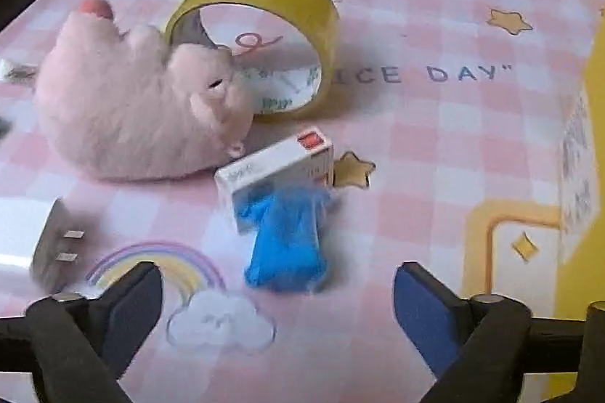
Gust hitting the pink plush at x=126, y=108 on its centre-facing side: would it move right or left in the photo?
left
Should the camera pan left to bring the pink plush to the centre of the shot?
yes
